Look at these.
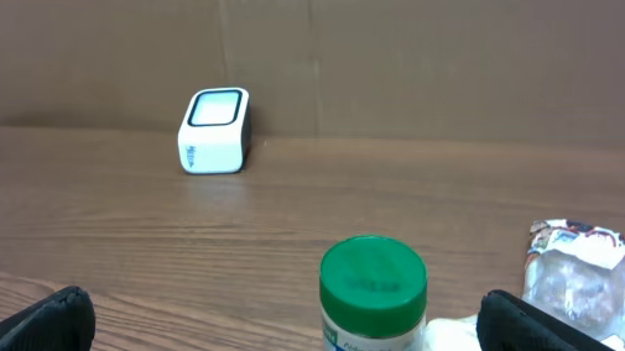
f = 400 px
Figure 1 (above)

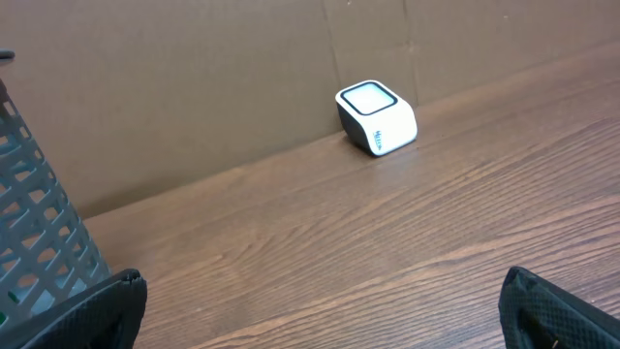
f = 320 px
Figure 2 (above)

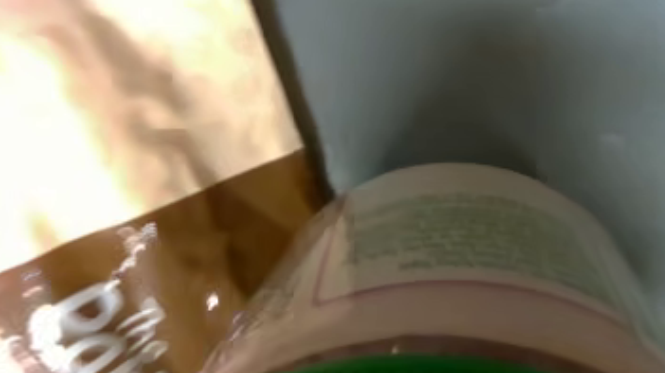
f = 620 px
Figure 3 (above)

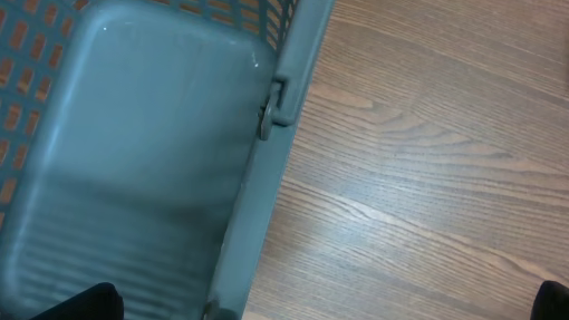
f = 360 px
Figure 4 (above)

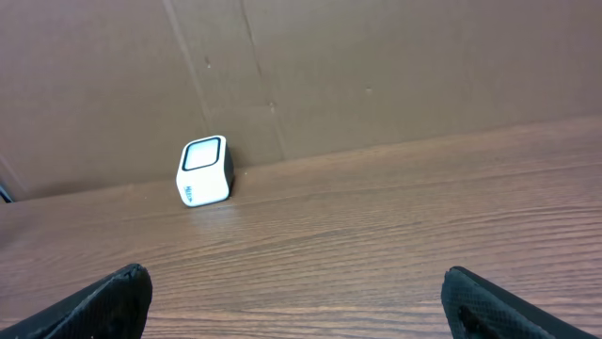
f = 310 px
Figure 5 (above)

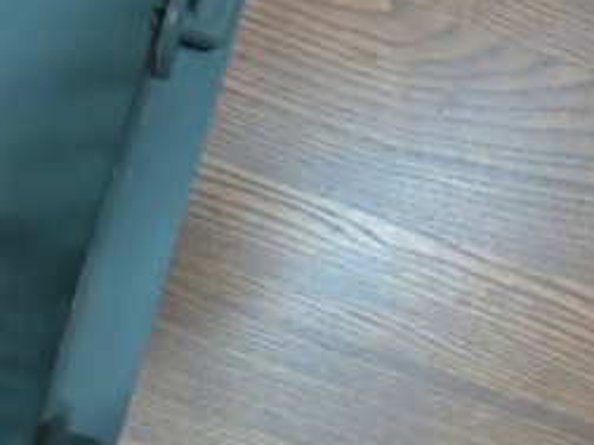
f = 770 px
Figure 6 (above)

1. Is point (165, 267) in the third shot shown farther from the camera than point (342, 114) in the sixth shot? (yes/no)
No.
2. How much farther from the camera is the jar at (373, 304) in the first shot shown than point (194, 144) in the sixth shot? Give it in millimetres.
70 millimeters.
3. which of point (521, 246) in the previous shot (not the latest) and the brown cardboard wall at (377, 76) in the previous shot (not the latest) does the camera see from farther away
The brown cardboard wall at (377, 76) in the previous shot (not the latest).
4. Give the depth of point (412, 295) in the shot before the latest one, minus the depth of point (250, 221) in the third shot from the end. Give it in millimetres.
134 millimeters.
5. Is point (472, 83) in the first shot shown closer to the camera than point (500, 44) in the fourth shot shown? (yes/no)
No.
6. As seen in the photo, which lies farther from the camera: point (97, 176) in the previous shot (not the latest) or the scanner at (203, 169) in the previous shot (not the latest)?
Point (97, 176) in the previous shot (not the latest).
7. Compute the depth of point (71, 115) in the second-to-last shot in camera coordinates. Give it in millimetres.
Approx. 696 millimeters.
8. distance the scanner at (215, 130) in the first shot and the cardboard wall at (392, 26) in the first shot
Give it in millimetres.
Approx. 280 millimeters.
